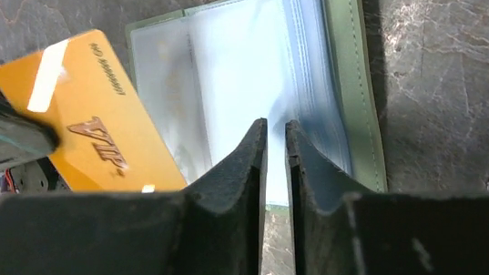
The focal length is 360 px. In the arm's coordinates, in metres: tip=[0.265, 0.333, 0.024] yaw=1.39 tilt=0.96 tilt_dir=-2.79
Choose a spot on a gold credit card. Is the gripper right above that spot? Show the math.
Gold credit card: pixel (83, 112)
Going straight down, the gripper lands at: (279, 126)
Offset right in the picture ≈ -0.073 m
Offset up in the picture ≈ 0.006 m
Picture right, in the arm's axes = (cos(yaw), sin(yaw)) = (cos(1.39), sin(1.39)) = (0.180, 0.984)
Picture up, in the arm's axes = (-sin(yaw), cos(yaw)) = (-0.984, 0.180)
Move = offset right * picture right + offset up * picture up = -0.073 * (0.180, 0.984) + 0.006 * (-0.984, 0.180) = (-0.019, -0.071) m
New position = tip + move = (0.265, 0.333) + (-0.019, -0.071) = (0.246, 0.262) m
Distance to move = sqrt((-0.019)^2 + (-0.071)^2) = 0.073 m
Lined up (within 0.02 m)? 0.073 >= 0.02, so no
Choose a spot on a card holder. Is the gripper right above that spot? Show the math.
Card holder: pixel (355, 67)
Going straight down, the gripper lands at: (279, 126)
Offset right in the picture ≈ 0.033 m
Offset up in the picture ≈ 0.025 m
Picture right, in the arm's axes = (cos(yaw), sin(yaw)) = (cos(1.39), sin(1.39)) = (0.180, 0.984)
Picture up, in the arm's axes = (-sin(yaw), cos(yaw)) = (-0.984, 0.180)
Move = offset right * picture right + offset up * picture up = 0.033 * (0.180, 0.984) + 0.025 * (-0.984, 0.180) = (-0.019, 0.037) m
New position = tip + move = (0.265, 0.333) + (-0.019, 0.037) = (0.246, 0.370) m
Distance to move = sqrt((-0.019)^2 + 0.037^2) = 0.042 m
Lined up (within 0.02 m)? 0.042 >= 0.02, so no
